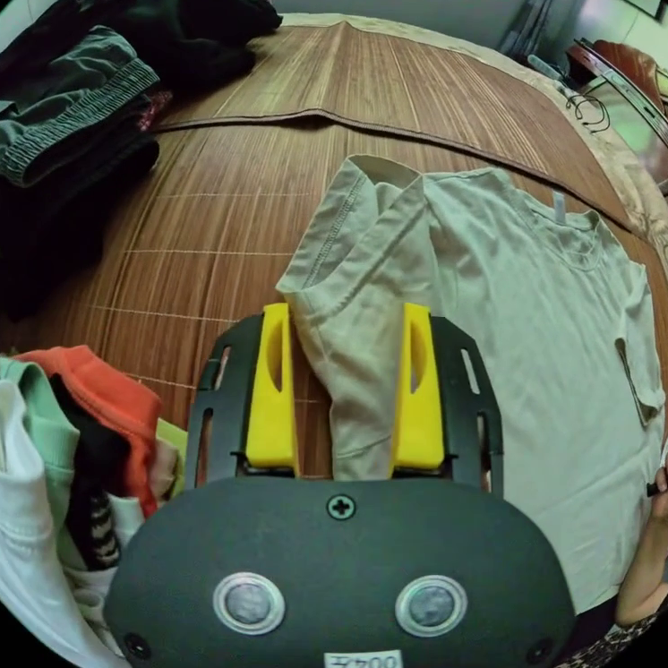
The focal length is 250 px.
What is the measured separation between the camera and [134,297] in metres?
0.208

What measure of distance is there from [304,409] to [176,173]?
31.4cm

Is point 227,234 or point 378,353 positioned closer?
point 378,353

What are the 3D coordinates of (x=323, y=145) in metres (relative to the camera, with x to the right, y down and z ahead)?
(-0.014, -0.232, 0.258)

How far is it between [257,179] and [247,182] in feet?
0.038

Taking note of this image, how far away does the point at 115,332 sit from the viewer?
0.657 feet

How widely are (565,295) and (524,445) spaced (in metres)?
0.199

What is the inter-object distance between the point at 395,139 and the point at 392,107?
0.303 ft

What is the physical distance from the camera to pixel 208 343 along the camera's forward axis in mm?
206

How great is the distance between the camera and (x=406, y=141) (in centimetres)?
27.3

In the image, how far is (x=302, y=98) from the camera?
273 millimetres

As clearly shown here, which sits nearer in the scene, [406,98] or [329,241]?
[329,241]

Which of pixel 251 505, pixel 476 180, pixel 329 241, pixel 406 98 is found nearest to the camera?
pixel 251 505

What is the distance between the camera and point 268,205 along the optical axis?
23.6 centimetres

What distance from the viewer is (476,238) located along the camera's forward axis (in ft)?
0.783

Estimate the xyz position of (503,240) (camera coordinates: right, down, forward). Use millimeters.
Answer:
(204, -108, 248)

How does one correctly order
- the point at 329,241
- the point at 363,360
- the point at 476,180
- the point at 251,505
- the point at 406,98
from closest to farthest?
the point at 251,505 → the point at 363,360 → the point at 329,241 → the point at 476,180 → the point at 406,98

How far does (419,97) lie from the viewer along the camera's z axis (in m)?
0.309

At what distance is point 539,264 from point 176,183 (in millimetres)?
464

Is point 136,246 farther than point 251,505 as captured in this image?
Yes

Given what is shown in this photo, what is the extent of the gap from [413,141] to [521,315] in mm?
268

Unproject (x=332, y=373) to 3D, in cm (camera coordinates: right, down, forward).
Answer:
(-0.1, 2.8, 17.9)

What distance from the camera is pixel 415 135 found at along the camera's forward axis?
0.274 meters
